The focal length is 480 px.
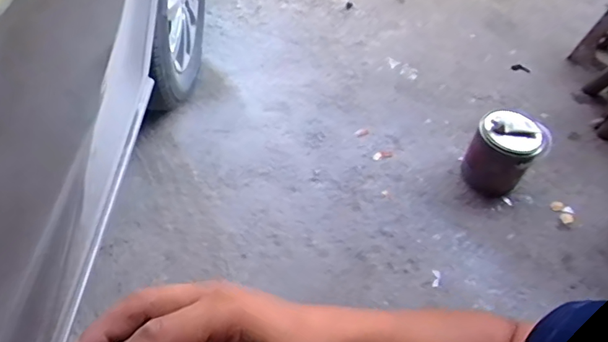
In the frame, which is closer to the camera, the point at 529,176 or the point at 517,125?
the point at 517,125

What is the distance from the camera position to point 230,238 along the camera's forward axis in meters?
1.108

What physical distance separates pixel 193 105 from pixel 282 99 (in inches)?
10.31

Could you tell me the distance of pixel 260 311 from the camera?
0.260m

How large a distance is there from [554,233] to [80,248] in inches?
42.90

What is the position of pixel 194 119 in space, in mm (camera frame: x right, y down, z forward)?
(-310, -144, 1358)

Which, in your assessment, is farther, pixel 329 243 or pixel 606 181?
pixel 606 181

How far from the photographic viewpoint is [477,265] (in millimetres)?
1135

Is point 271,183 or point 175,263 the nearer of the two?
point 175,263

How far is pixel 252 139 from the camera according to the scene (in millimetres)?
1355

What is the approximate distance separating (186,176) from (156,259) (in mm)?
236

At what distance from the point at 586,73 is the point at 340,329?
1.622 m

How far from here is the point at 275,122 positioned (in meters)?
1.407

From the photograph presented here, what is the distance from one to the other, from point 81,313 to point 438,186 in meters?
0.889

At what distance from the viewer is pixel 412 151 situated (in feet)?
4.383

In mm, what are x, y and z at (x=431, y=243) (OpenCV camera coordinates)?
(308, 176, 1165)

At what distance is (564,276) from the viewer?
1126 millimetres

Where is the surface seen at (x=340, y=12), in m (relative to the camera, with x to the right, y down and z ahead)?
(0.135, -0.591, 1.799)

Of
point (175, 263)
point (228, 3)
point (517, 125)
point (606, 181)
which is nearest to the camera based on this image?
point (175, 263)

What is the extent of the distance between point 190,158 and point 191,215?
0.593ft

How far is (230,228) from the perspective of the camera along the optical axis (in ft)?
3.717

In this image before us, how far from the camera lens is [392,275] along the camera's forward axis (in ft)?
3.578

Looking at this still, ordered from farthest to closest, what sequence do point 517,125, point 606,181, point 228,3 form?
point 228,3 → point 606,181 → point 517,125
